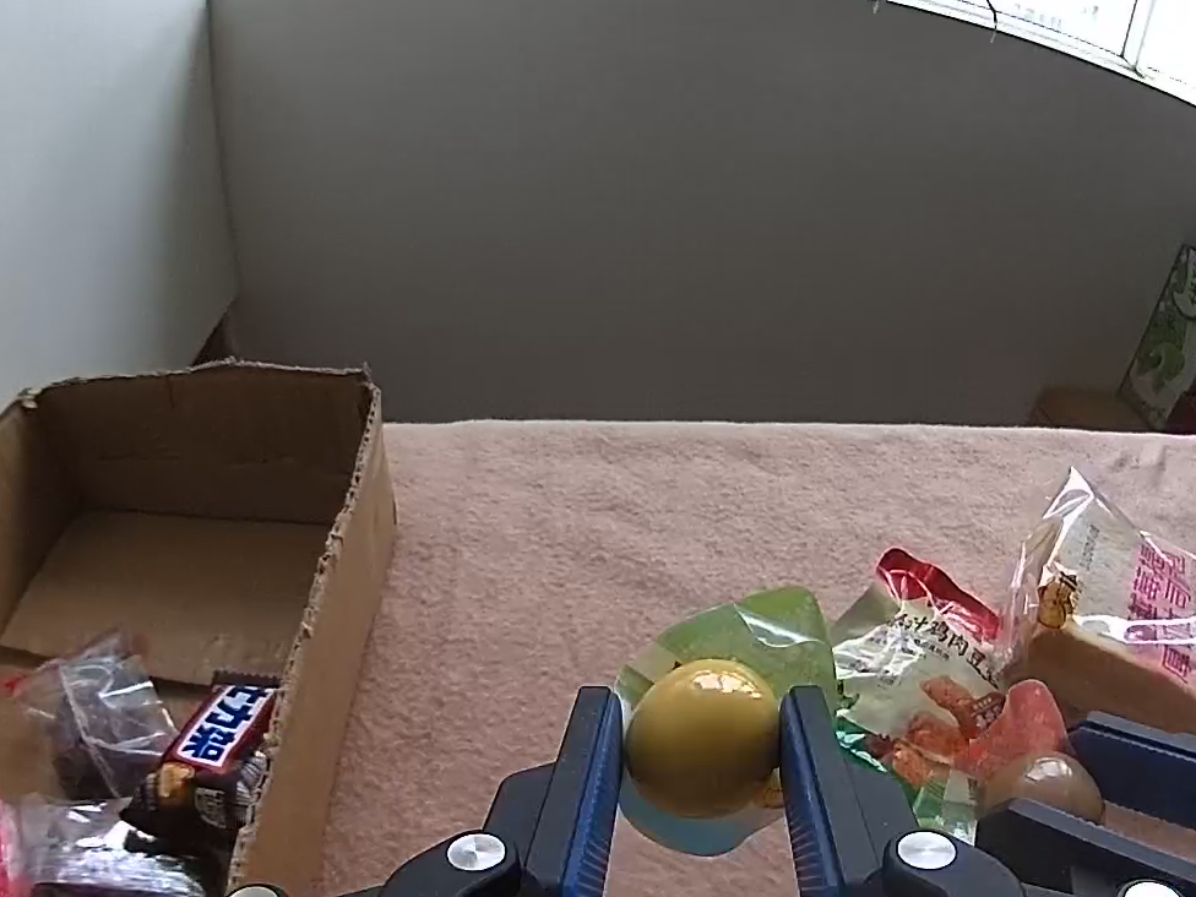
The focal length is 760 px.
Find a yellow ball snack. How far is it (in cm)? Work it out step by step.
Location: (703, 726)
Edges: (702, 659), (702, 817)
Size in pixels = 817 - 659 = 158 px
Actual size ≈ 2.4 cm
Distance from the camera = focal length × actual size / size in pixels = 760 × 2.4 / 158 = 11.5 cm
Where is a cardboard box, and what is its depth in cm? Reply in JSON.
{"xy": [213, 510], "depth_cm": 24.3}
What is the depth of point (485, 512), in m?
0.27
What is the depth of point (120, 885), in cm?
11.3
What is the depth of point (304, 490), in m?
0.24
